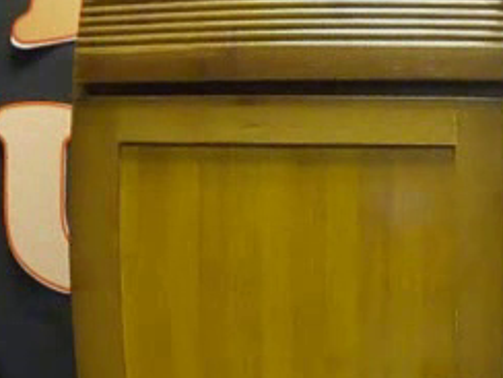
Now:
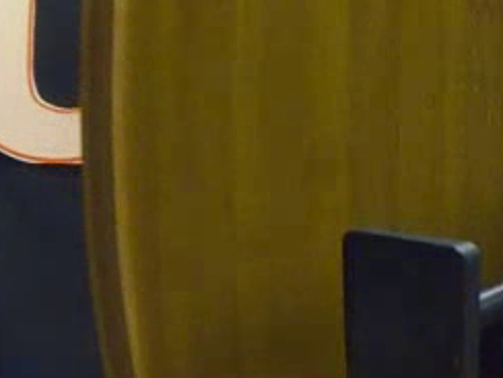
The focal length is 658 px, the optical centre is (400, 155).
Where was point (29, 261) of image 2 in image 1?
[65, 372]
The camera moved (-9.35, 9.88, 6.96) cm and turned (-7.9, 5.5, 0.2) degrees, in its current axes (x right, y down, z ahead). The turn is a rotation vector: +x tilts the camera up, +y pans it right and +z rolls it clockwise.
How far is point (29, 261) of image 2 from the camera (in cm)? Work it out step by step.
In image 1: (65, 372)
Lens distortion: too large to triangulate
Depth by eye ≈ 83.3 cm
